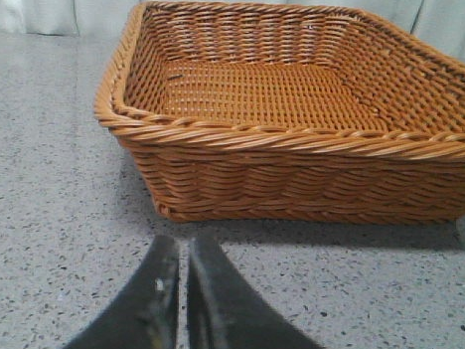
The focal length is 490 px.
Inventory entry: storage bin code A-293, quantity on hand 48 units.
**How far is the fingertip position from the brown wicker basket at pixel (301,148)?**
11.6 centimetres.

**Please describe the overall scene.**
A brown woven basket with sloping sides rests on a speckled grey surface. Its visible interior appears empty, and dark, blurred gripper fingers extend into view from the bottom edge. A small part of a pale object is also visible at the right edge.

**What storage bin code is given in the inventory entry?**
The storage bin code given is A-293.

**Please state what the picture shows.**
The picture shows a brown wicker basket on a speckled grey surface, with the dark tips of a gripper in the foreground.

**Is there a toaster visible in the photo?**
No, there is no toaster visible in the photo.

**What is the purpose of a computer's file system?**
A file system organises how data is stored on and retrieved from a storage device.

